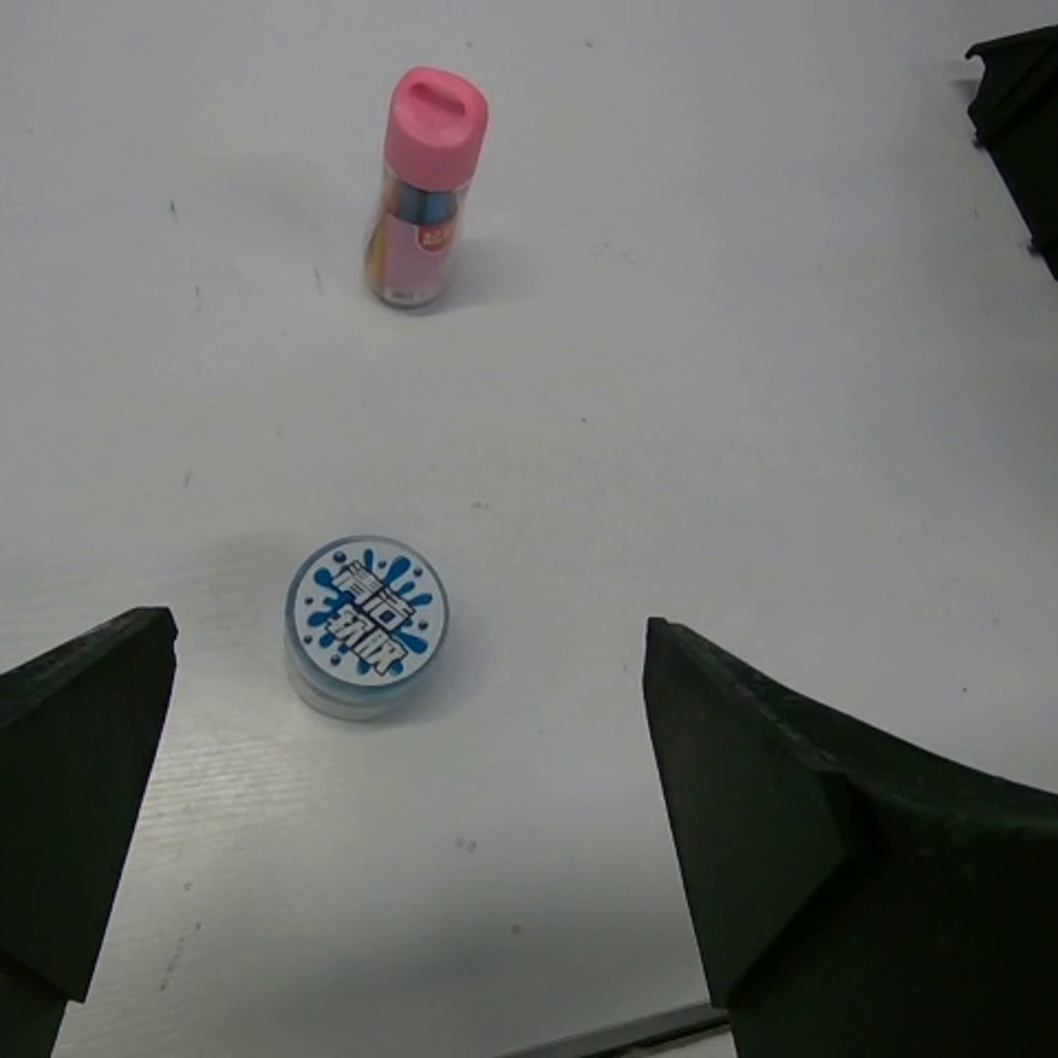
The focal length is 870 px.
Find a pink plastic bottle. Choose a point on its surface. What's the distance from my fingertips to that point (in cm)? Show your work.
Where the fingertips would meet: pixel (403, 634), depth ≈ 14.9 cm
Pink plastic bottle: pixel (435, 131), depth ≈ 35.6 cm
Forward = object depth − fingertip depth = 35.6 − 14.9 = 20.7 cm
Right of the fingertips ≈ 0.5 cm
Down from the fingertips ≈ -18.4 cm
Straight-line distance = √(forward² + right² + down²) = √(20.7² + 0.5² + (-18.4)²) = 27.7 cm
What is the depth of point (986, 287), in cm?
54.3
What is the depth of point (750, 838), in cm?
9.7
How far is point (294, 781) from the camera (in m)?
0.374
